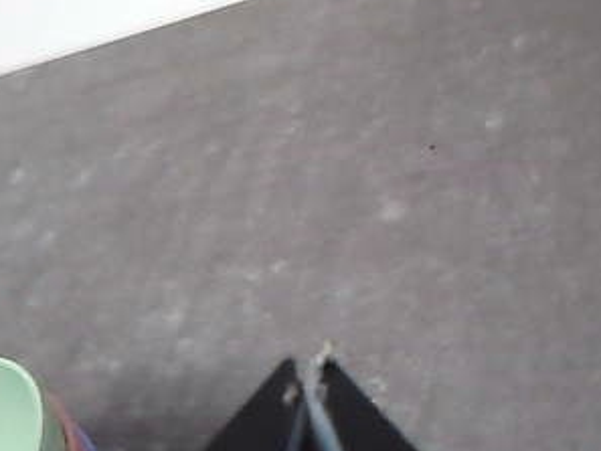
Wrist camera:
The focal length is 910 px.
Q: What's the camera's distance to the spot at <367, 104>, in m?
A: Maybe 0.636 metres.
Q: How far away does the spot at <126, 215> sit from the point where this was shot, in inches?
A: Estimated at 25.8 inches.
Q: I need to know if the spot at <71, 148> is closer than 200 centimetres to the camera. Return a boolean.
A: true
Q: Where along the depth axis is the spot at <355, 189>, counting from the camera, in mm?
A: Around 571 millimetres.
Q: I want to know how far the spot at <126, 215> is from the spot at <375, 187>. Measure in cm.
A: Looks like 19.4 centimetres.
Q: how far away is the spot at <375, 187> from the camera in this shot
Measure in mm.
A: Roughly 565 millimetres from the viewpoint.
